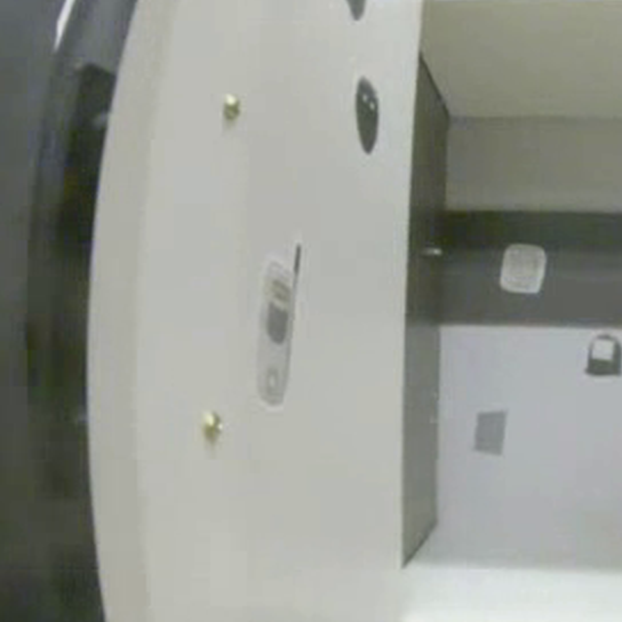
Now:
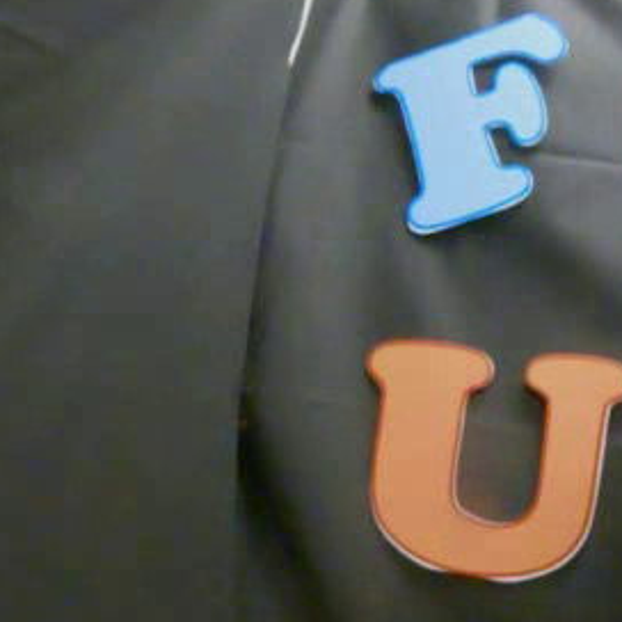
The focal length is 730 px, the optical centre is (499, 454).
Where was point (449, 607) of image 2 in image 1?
hidden
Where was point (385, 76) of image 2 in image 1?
hidden
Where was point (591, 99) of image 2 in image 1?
hidden
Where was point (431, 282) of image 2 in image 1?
hidden
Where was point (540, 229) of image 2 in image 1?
hidden
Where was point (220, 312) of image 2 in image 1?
[2, 257]
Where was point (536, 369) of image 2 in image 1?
hidden
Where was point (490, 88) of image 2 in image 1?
hidden
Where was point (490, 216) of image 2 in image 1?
hidden
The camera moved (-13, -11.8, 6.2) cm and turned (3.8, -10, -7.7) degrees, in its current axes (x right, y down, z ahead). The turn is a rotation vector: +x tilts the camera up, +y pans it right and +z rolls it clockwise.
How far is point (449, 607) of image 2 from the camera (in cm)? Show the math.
Match in image 1: hidden, so can't triangulate
Estimated depth ≈ 88.8 cm
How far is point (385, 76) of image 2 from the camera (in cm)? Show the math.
Match in image 1: hidden, so can't triangulate
Estimated depth ≈ 89.7 cm
